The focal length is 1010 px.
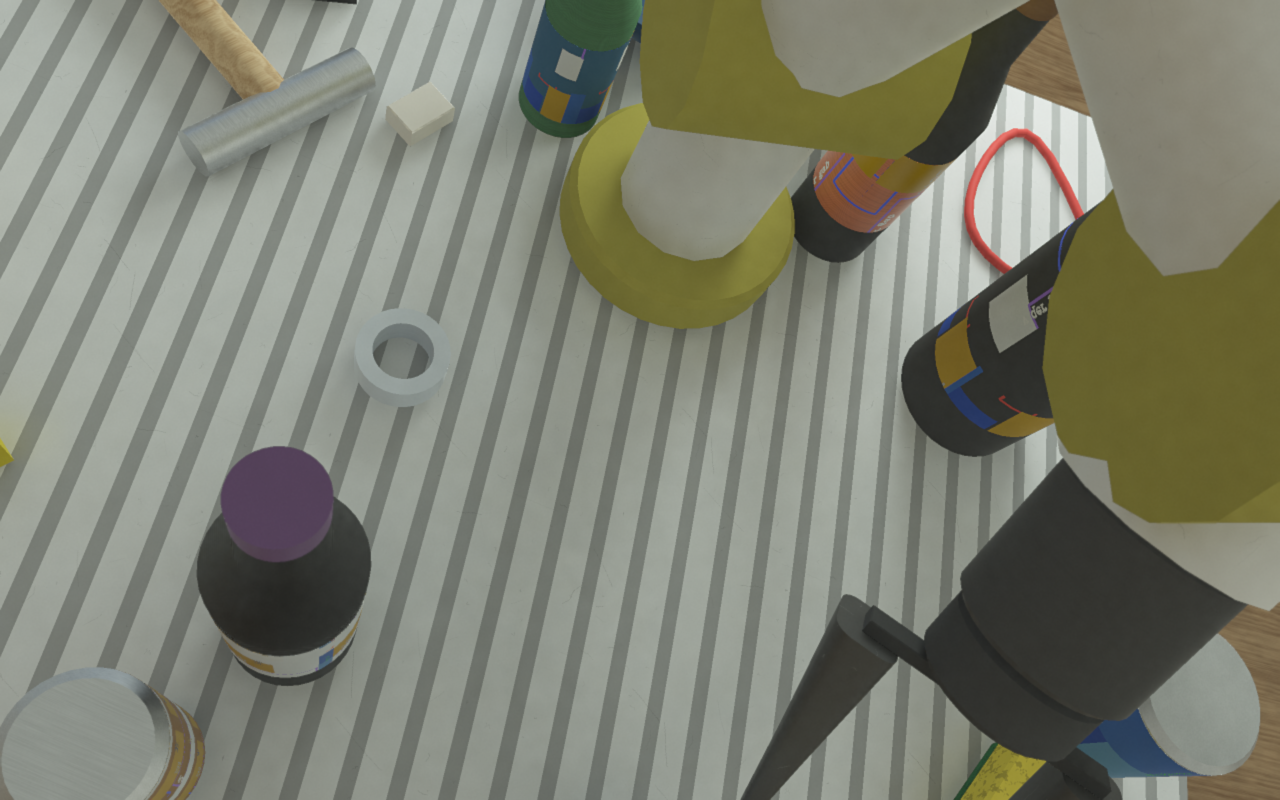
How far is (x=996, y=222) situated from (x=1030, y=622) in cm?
45.3

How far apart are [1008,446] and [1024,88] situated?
145.7 centimetres

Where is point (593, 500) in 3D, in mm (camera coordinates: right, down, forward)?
(-26, 55, 558)

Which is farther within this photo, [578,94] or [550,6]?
[578,94]

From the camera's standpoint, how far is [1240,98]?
0.25m

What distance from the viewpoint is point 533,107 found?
62.0 cm

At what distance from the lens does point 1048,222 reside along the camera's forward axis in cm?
73.2

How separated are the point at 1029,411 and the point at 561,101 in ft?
1.06

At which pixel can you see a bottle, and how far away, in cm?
(284, 568), 30.6 cm

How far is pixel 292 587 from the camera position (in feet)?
1.08

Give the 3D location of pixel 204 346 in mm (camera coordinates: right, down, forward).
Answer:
(-226, -28, 526)

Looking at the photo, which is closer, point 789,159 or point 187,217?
point 789,159

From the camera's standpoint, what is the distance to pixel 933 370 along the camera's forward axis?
0.61 meters

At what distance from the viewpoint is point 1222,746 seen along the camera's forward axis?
0.49 m

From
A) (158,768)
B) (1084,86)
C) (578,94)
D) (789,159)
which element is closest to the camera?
(1084,86)

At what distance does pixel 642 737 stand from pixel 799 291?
0.29 m

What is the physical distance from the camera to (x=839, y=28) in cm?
37.8

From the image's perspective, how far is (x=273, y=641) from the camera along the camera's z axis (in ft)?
1.16
